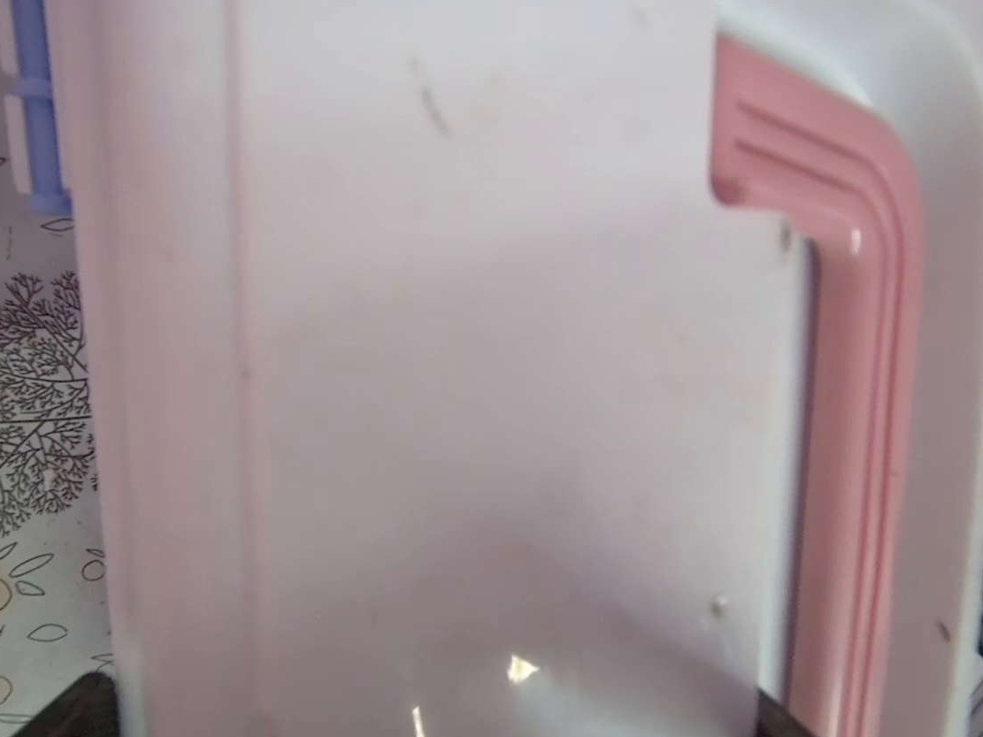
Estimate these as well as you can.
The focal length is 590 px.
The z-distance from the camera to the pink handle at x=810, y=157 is 72 mm.
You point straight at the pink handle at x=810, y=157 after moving 49 mm right and 76 mm up.
